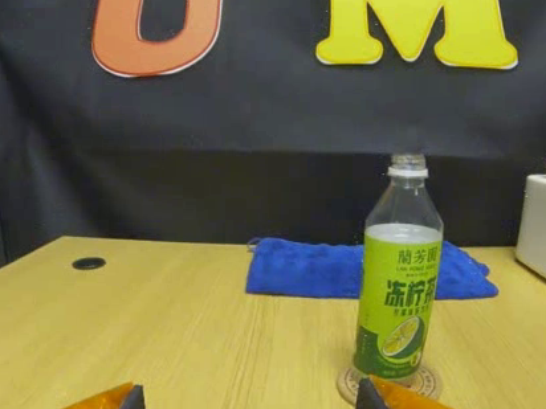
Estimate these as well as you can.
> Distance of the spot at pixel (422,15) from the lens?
It's 60.7cm away.
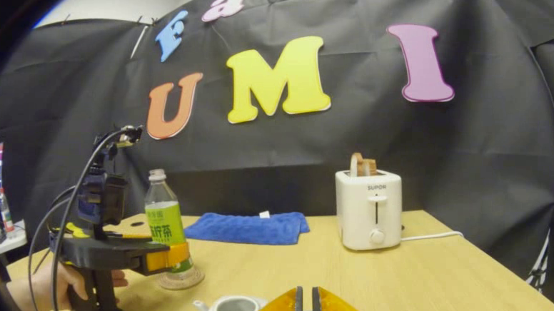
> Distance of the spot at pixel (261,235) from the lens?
It's 54.6cm away.
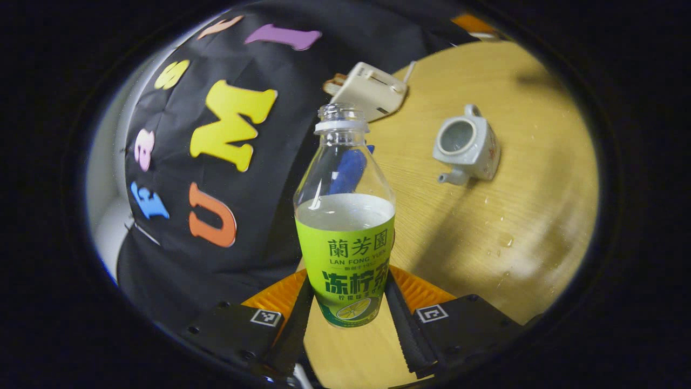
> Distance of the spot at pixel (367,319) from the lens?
It's 11.0cm away.
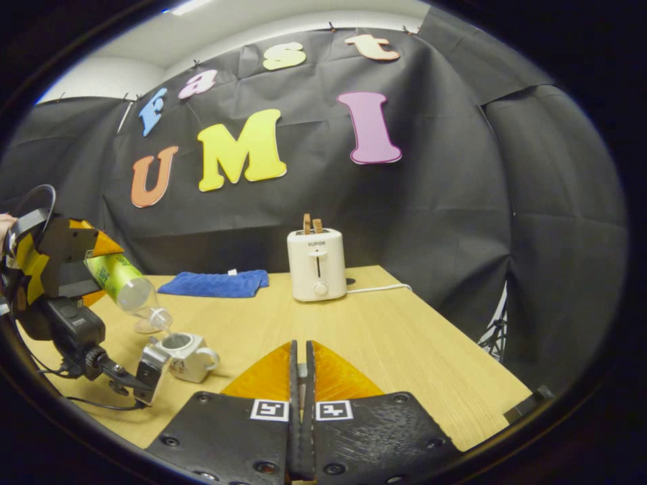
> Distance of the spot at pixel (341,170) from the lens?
It's 64.2cm away.
